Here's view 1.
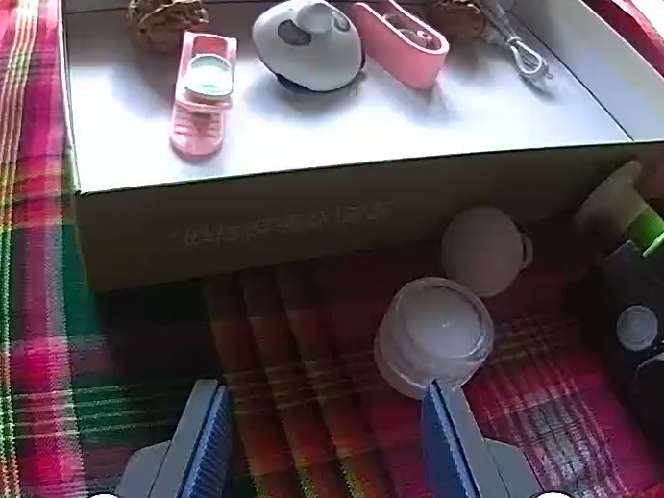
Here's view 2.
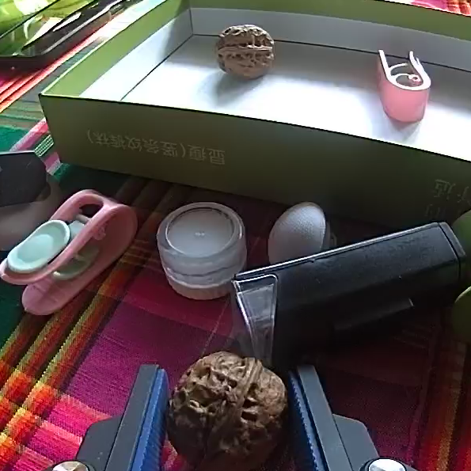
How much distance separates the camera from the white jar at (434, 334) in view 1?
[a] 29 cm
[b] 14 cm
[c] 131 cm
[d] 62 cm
b

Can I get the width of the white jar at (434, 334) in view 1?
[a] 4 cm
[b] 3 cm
b

